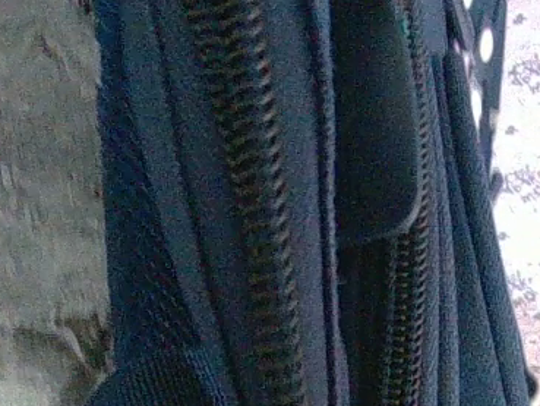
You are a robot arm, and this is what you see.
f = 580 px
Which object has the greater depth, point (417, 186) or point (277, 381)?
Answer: point (417, 186)
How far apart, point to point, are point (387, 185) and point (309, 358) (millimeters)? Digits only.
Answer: 32
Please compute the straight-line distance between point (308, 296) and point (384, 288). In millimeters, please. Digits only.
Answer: 25
